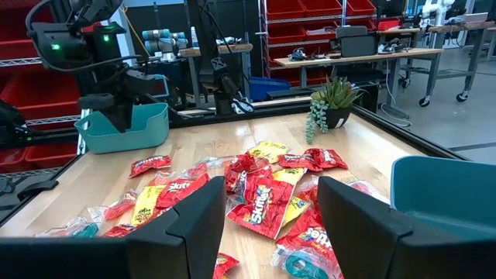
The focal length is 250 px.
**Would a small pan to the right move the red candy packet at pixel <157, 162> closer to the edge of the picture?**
Yes.

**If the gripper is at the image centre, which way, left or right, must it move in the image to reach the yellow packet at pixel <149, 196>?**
Left.

